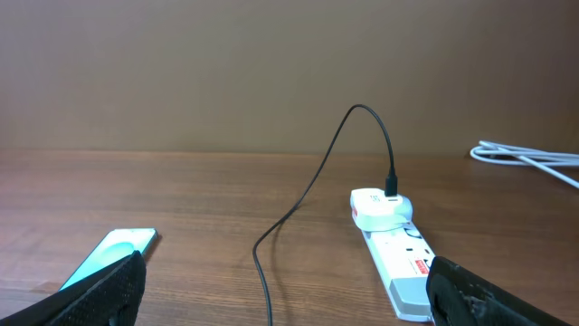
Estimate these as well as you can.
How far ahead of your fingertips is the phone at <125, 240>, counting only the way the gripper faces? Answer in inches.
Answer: 9.1 inches
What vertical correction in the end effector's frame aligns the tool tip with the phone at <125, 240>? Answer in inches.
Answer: down 7.1 inches
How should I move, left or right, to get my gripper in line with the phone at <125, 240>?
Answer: left
